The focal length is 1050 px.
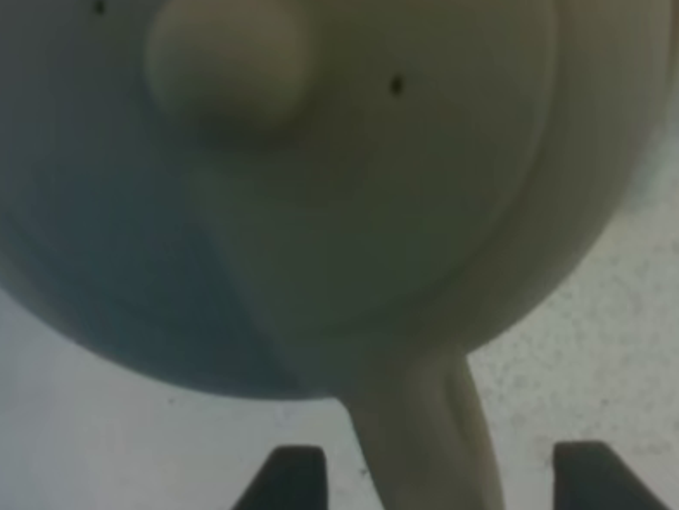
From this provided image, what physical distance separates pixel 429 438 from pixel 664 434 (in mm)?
85

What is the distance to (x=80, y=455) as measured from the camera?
202 millimetres

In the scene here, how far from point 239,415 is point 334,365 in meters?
0.082

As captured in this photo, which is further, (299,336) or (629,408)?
(629,408)

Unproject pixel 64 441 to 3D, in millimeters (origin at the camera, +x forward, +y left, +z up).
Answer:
(201, 50, -34)

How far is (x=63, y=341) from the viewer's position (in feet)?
0.636

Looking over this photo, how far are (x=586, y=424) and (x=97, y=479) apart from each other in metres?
0.091

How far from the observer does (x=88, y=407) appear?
0.198 m

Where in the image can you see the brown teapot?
(287, 51)

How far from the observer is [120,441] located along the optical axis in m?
0.200

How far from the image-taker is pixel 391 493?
122 mm

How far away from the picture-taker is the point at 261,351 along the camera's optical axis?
0.118m

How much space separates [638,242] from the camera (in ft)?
0.582

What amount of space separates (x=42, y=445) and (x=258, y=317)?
0.333ft

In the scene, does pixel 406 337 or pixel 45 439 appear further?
pixel 45 439

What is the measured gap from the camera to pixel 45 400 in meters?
0.198

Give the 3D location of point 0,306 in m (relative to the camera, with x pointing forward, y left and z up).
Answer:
(0.193, 0.060, -0.009)
